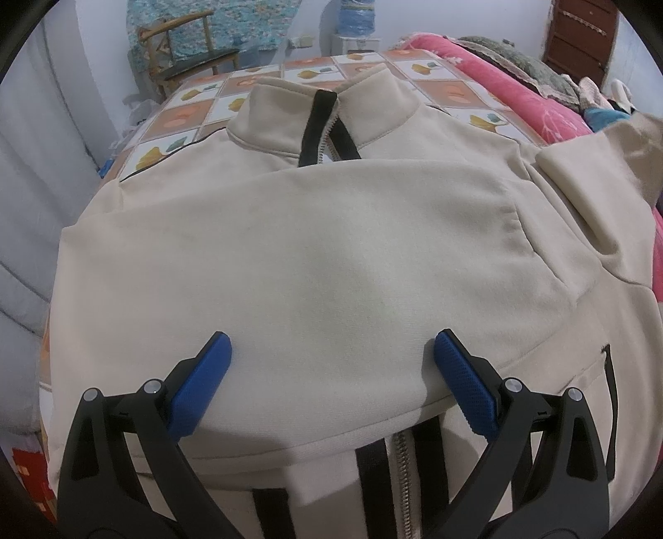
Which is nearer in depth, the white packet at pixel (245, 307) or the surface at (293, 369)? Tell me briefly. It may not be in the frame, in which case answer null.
null
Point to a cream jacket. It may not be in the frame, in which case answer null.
(315, 249)
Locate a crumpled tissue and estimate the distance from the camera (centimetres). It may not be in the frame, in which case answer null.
null
